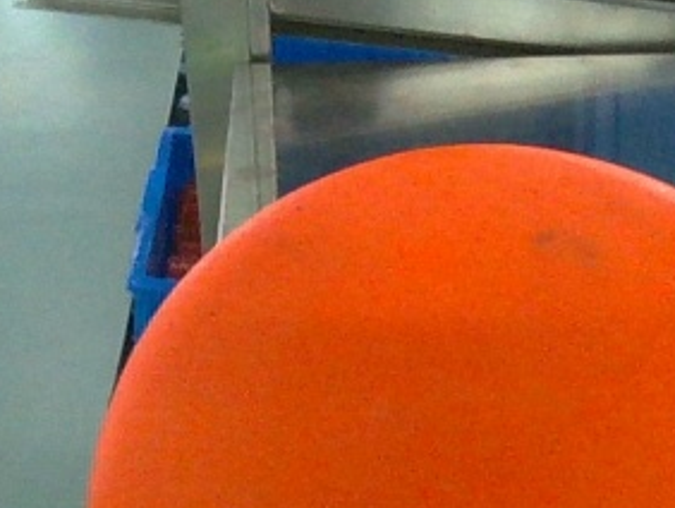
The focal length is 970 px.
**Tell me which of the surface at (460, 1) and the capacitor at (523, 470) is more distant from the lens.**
The surface at (460, 1)

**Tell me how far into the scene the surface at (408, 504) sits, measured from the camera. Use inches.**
2.5 in

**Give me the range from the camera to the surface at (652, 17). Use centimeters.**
74.2 cm

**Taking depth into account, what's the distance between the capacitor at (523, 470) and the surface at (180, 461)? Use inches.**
0.9 in

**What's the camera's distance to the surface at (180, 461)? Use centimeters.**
6.8 cm

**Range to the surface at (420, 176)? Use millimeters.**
77 mm

